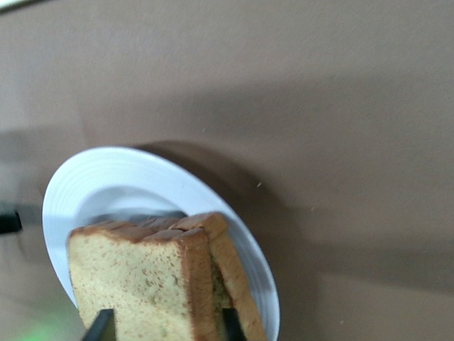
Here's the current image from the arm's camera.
Q: How far does the TCP still need to travel forward to reach the level of the plate near (x=106, y=182) in m? Number only.
A: 0.075
Q: Move the jaws to point at the plate near (x=106, y=182): how far each way in m? Number only. Count left and up as positive.
A: [0.047, 0.067]
